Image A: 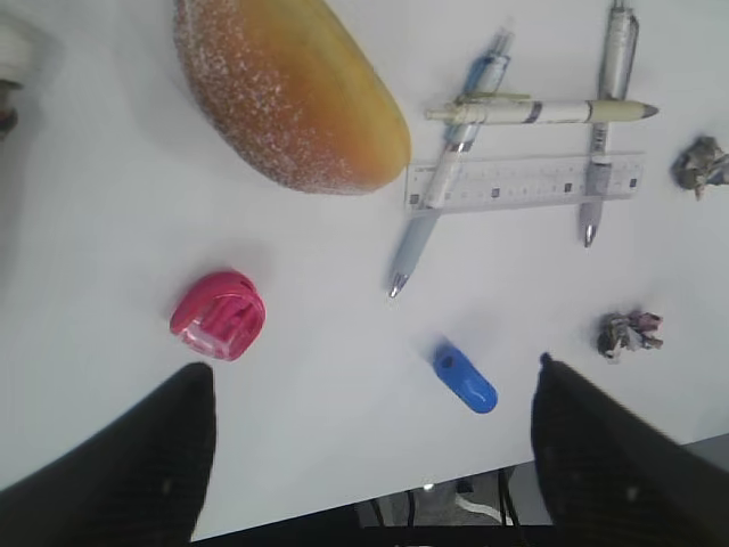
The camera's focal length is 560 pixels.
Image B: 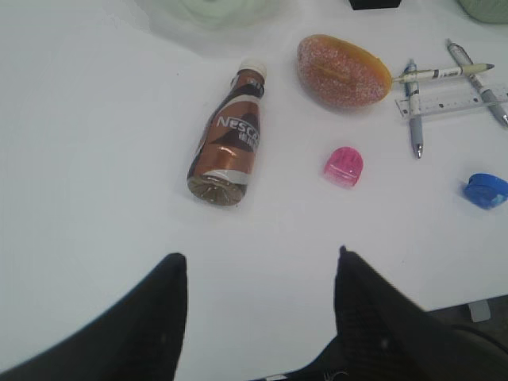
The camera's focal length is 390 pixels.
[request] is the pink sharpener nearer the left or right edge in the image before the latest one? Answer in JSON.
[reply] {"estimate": "left"}
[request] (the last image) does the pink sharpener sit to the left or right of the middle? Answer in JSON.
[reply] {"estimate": "right"}
